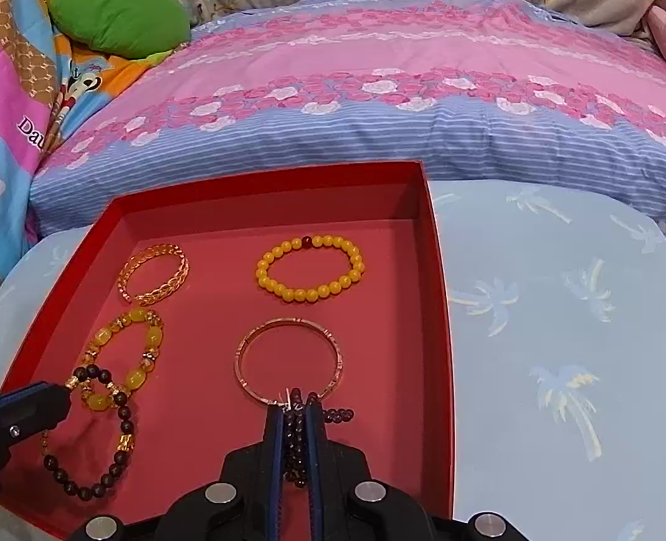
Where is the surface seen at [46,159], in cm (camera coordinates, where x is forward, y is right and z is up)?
(44.1, -41.3, 18.2)

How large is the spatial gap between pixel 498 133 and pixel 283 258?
0.219 m

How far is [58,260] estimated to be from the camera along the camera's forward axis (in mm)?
323

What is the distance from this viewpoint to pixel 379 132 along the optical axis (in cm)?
32.5

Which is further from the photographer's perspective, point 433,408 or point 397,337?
point 397,337

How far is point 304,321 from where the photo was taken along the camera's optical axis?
220mm

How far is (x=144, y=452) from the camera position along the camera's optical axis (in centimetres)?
17.5

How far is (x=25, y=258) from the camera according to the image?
0.347 meters

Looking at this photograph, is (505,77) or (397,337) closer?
(397,337)

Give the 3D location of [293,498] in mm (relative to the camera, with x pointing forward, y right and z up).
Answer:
(153, -16, -103)

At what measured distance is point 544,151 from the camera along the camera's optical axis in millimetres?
301

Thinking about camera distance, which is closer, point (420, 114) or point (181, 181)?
point (420, 114)

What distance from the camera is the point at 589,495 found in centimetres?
13.0

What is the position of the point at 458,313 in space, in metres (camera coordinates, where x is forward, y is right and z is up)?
(0.213, 0.072, -0.023)

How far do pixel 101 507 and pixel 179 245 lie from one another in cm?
20.4

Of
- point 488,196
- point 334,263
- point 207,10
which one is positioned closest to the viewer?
point 334,263

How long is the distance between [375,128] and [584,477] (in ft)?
0.986

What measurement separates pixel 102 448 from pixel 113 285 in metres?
0.139

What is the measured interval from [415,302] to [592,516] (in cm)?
15.5

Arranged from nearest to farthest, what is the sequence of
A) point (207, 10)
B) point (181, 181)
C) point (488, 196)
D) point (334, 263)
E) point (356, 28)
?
point (334, 263) < point (488, 196) < point (181, 181) < point (356, 28) < point (207, 10)

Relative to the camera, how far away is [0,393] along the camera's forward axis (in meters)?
0.155

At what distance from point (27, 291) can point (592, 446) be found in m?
0.470

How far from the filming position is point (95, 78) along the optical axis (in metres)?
0.565
